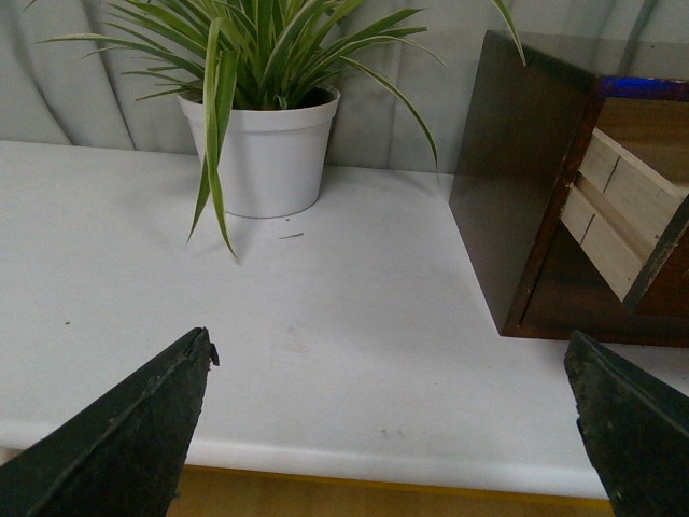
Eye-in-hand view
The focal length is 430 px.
(1) The pot near (264, 151), relative to the gripper: left side or right side?
Solution: left
(2) Would the pot near (264, 151) remain out ahead of the end effector after it moves 6.2 in forward?
Solution: yes
